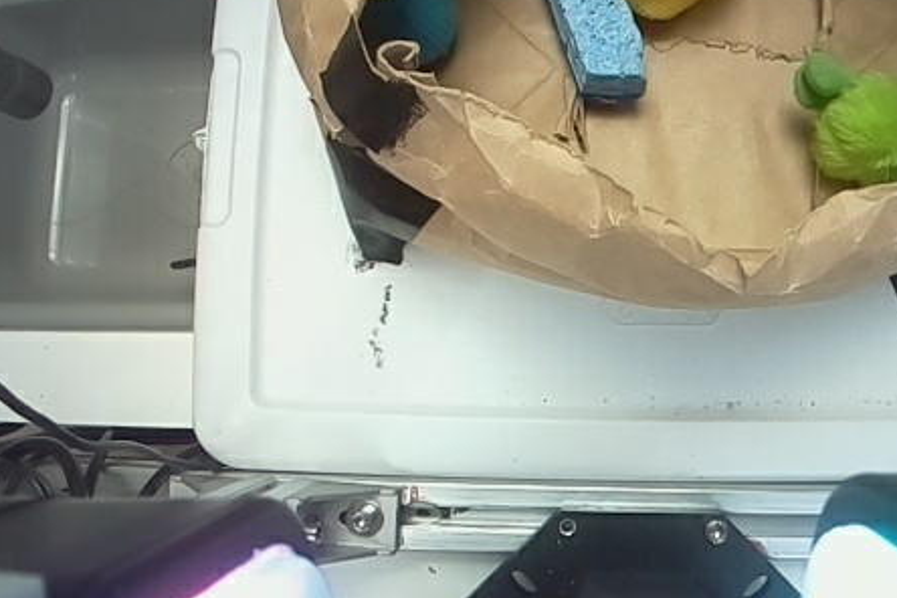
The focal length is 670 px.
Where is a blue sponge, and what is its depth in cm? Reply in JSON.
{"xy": [603, 41], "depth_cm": 26.2}
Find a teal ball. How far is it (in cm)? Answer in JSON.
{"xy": [419, 11], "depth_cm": 26.6}
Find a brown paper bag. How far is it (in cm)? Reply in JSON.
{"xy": [433, 156], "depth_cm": 17.9}
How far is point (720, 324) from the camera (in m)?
0.288
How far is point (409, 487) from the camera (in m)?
0.286
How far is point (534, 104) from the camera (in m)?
0.290
